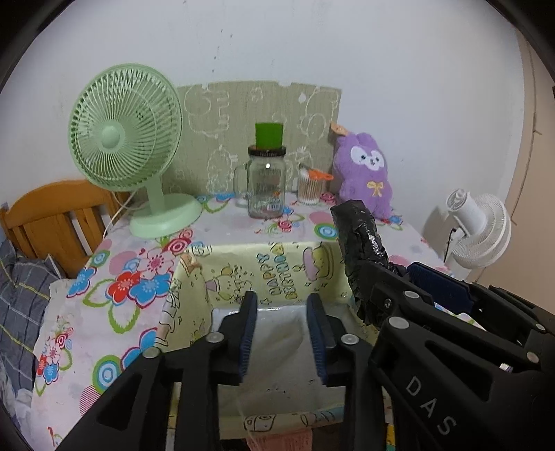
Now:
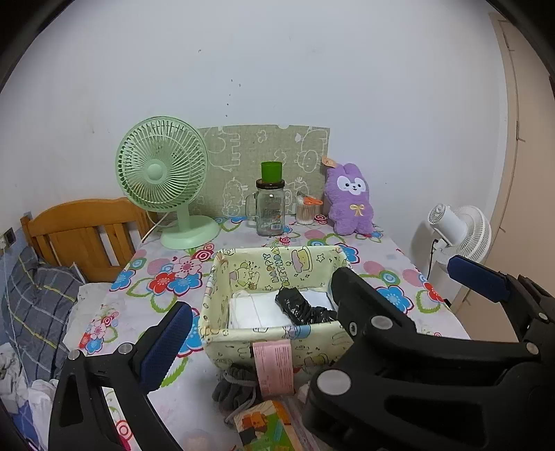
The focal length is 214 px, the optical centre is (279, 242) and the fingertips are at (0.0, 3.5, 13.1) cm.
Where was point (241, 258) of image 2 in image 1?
[222, 261]
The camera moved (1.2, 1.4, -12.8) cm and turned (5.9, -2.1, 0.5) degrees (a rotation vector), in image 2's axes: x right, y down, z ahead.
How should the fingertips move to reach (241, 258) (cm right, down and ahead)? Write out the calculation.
In image 1: (222, 261)
Lens distortion: small
Without the rotation = (222, 261) rotated by (-5.9, 2.1, -0.5) degrees = (230, 284)
Shift in y = 284 - 258 = 26 px
Pixels from centre = 284 - 242 = 42 px
Depth = (focal length * move down - pixels from centre * move ahead) / shift = (214 * 1.4 - 42 * (-12.8)) / 26 = (299.6 - (-537.6)) / 26 = 837.2 / 26 = 32.2 cm
Right of the camera = (x - centre x) * depth / focal length = (241 - 279) * 32.2 / 214 = -5.7 cm
Down from the camera = (y - centre y) * depth / focal length = (258 - 242) * 32.2 / 214 = 2.4 cm
Offset = (right, down, depth) - fingertips = (-5.7, 2.4, 32.2) - (0.0, 3.5, 13.1) = (-5.7, -1.1, 19.1) cm
Is that point where the fingertips would close? no
